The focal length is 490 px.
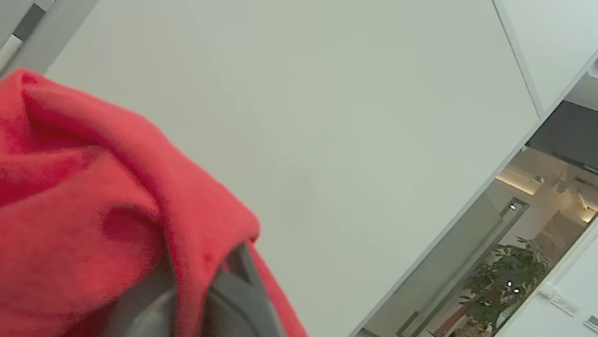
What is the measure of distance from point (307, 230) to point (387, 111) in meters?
0.264

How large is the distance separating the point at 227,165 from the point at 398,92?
1.148 ft

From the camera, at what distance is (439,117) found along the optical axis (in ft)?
3.430

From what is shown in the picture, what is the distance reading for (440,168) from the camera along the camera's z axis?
114.3 centimetres

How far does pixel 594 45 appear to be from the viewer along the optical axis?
1.247 meters

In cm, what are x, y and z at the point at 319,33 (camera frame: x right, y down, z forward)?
(2.8, -20.1, 75.8)

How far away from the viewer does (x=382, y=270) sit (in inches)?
47.81

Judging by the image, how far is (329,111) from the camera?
2.787 ft

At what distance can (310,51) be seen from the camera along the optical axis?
763 millimetres

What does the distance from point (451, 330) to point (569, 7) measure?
161.78 inches

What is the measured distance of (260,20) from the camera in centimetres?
68.3

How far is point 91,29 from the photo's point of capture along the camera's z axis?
1.775ft

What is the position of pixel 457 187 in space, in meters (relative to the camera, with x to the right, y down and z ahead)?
(0.348, 0.045, 1.228)

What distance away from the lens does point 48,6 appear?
0.502 m

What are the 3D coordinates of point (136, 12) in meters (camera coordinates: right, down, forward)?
(-0.194, -0.190, 0.566)

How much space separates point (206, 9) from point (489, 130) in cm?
77.3

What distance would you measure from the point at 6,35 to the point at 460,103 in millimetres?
856

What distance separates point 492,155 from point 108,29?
95.9cm
